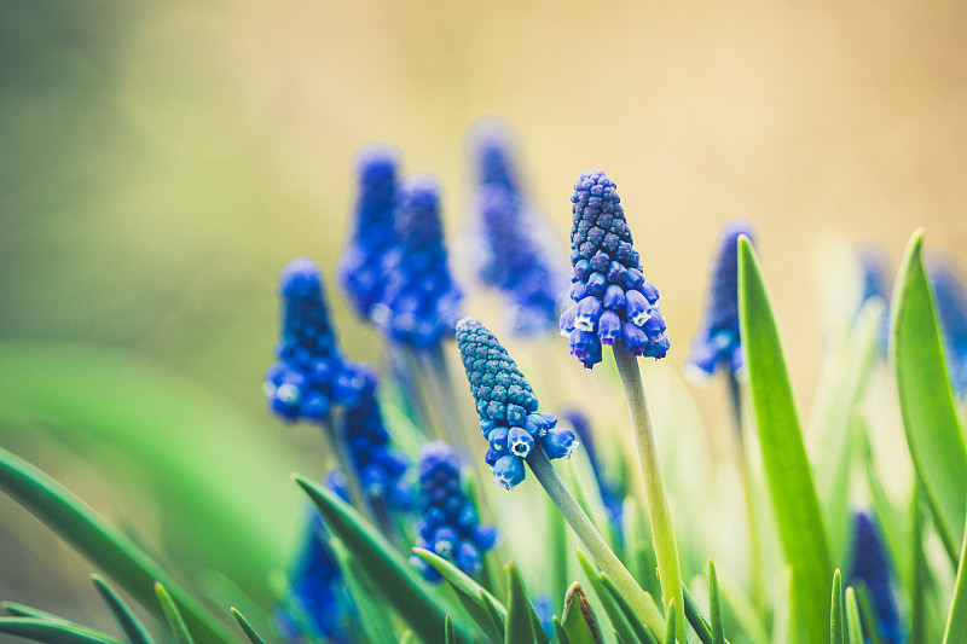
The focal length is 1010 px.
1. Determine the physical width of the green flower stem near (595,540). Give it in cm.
0.4 cm.
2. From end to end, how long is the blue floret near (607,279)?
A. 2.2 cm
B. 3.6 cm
B. 3.6 cm
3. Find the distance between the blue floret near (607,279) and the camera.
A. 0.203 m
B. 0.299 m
A. 0.203 m
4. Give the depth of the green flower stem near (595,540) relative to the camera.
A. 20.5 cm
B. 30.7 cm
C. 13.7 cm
A. 20.5 cm
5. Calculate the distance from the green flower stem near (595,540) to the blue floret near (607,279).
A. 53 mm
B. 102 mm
A. 53 mm
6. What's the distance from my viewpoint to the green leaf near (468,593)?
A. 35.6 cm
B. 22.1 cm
B. 22.1 cm
